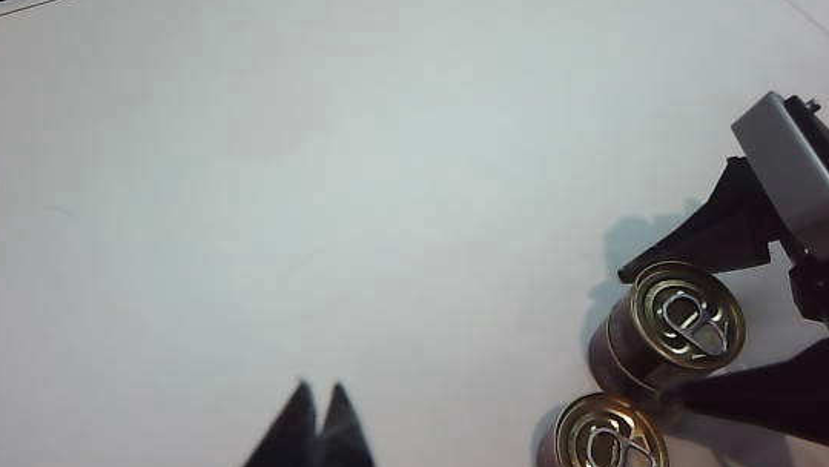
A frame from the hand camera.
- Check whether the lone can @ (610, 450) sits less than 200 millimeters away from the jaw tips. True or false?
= false
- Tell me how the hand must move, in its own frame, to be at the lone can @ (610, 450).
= right 112 millimeters, down 210 millimeters, forward 151 millimeters
